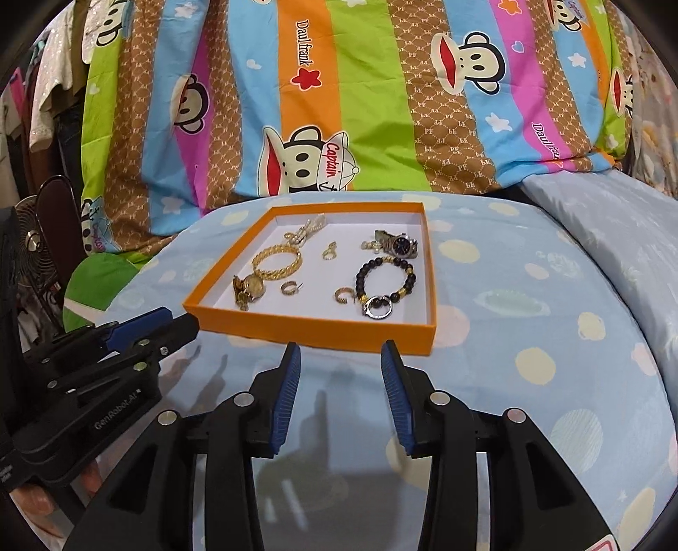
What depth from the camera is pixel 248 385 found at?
0.173 meters

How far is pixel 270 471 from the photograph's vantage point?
0.401ft

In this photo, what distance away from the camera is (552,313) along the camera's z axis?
178mm

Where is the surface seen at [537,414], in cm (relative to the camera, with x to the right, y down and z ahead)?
(12.7, 8.3, 11.8)

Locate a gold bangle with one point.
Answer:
(278, 261)

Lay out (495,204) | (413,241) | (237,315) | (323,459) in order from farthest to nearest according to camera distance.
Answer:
(495,204), (413,241), (237,315), (323,459)

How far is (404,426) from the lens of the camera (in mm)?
72

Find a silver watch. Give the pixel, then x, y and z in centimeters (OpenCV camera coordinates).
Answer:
(396, 244), at (5.9, -4.3, 26.8)

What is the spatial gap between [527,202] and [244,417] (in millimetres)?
537

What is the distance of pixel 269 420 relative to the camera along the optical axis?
2.75 inches

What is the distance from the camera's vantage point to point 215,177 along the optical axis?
55.5cm

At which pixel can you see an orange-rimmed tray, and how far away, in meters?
(314, 329), 0.178 meters

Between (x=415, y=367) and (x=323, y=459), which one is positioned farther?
(x=415, y=367)

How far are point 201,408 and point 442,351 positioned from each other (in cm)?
18.1

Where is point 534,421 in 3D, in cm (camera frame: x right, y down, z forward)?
(12.3, 8.6, 11.6)

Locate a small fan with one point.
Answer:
[30, 237]

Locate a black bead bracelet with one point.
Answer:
(386, 278)

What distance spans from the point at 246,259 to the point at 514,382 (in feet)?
0.965

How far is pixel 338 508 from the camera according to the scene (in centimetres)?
10.2

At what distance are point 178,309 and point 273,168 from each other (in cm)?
38.0

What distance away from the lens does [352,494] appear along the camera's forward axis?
0.108m

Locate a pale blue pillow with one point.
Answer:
(615,221)
